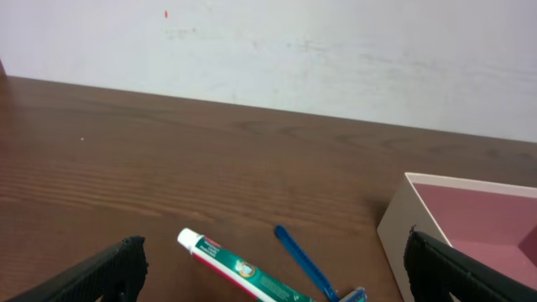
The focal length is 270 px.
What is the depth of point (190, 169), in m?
0.396
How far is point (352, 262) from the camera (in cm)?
29.5
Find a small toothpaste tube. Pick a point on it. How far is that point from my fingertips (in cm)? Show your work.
Where the fingertips would meet: pixel (267, 248), depth ≈ 9.5 cm
Small toothpaste tube: pixel (267, 289), depth ≈ 24.3 cm
Forward = object depth − fingertip depth = 24.3 − 9.5 = 14.8 cm
Right of the fingertips ≈ -0.2 cm
Down from the fingertips ≈ 9.0 cm
Straight-line distance = √(forward² + right² + down²) = √(14.8² + (-0.2)² + 9.0²) = 17.3 cm
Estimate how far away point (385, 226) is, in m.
0.317
